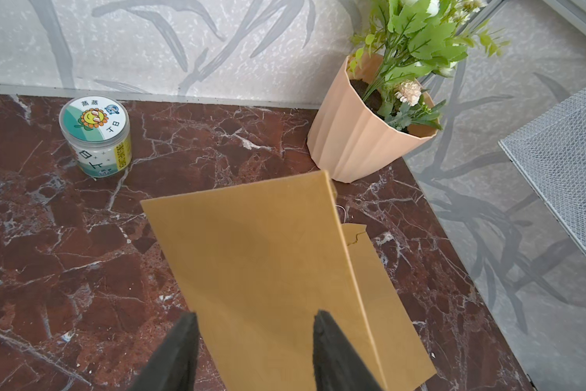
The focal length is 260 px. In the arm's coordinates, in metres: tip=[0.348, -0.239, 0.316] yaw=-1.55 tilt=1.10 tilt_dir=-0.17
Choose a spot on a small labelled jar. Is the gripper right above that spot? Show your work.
Small labelled jar: at (96, 135)
Spot straight below the gripper: (173, 356)
Offset right in the picture: about -0.147 m
Offset up in the picture: about 0.230 m
Picture right, in the arm's axes = (cos(yaw), sin(yaw)) = (cos(-1.55), sin(-1.55)) = (0.021, -1.000)
Picture up, in the arm's axes = (-sin(yaw), cos(yaw)) = (1.000, 0.021)
Move = offset right * picture right + offset up * picture up = -0.147 * (0.021, -1.000) + 0.230 * (1.000, 0.021) = (0.227, 0.152) m
Target = tip + move = (0.348, -0.239) + (0.227, 0.152) = (0.575, -0.087) m
Length of the move = sqrt(0.227^2 + 0.152^2) = 0.273 m
Lined up (within 0.02 m)? 0.273 >= 0.02, so no
